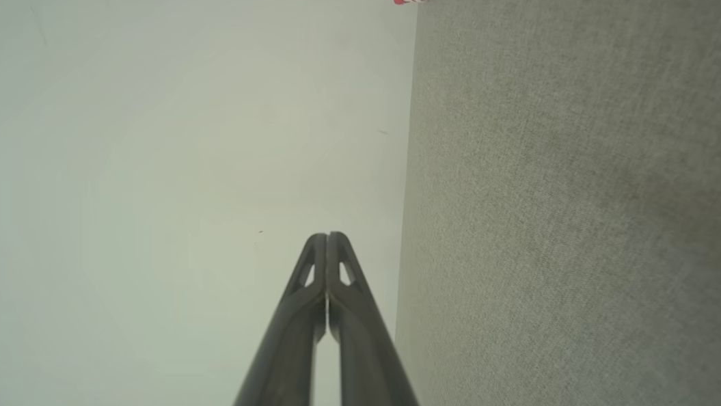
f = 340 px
[request] What distance is the spot at (312, 1) from the camera at (mm)? Answer in JSON.
[reply] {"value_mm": 469}
[request] What distance is the spot at (441, 239) from the camera at (mm)? Answer in JSON.
[reply] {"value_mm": 313}
[request] What distance is the spot at (173, 87) from the camera at (mm)? Answer in JSON.
[reply] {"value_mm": 468}
[request] What distance is the spot at (687, 93) from the camera at (mm)? Answer in JSON.
[reply] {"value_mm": 113}
[request] What distance is the spot at (188, 168) from the camera at (mm)? Answer in JSON.
[reply] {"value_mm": 504}
